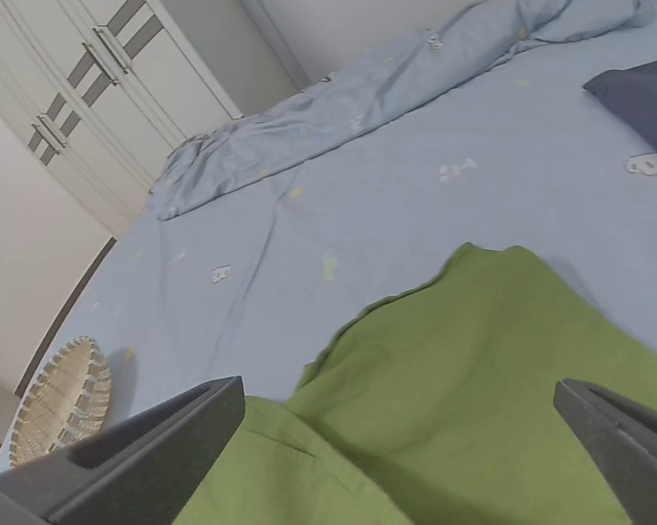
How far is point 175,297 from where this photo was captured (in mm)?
612

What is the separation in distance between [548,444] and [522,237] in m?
0.18

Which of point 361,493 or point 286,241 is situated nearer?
point 361,493

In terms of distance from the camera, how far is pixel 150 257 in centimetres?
85.1

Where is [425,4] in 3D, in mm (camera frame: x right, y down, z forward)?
(381, -1101, 1169)

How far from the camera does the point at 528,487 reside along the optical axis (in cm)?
16.2

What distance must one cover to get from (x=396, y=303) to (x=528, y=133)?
28.5 cm

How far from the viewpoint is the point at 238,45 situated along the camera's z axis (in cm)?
130.7

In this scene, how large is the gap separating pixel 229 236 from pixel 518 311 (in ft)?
1.77

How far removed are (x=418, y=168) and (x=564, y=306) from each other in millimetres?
297

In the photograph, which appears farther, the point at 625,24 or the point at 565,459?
the point at 625,24

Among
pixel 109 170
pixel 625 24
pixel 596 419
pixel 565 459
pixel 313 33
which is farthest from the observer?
pixel 109 170

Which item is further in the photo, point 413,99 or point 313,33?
point 313,33

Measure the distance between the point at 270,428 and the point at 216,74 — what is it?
1.30 metres

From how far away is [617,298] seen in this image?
0.20 meters

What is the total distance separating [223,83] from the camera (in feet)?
3.97

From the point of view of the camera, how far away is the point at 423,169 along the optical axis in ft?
1.44

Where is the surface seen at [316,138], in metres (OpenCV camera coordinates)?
(-0.030, -0.255, 0.681)

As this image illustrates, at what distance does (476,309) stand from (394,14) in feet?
4.97

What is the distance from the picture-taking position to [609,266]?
0.700 feet

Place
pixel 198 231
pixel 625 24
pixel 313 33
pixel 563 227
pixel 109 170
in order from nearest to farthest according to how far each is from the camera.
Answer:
pixel 563 227, pixel 625 24, pixel 198 231, pixel 313 33, pixel 109 170

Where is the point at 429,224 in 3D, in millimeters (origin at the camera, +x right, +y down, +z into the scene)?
(111, -41, 365)

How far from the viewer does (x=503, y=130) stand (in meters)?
0.40
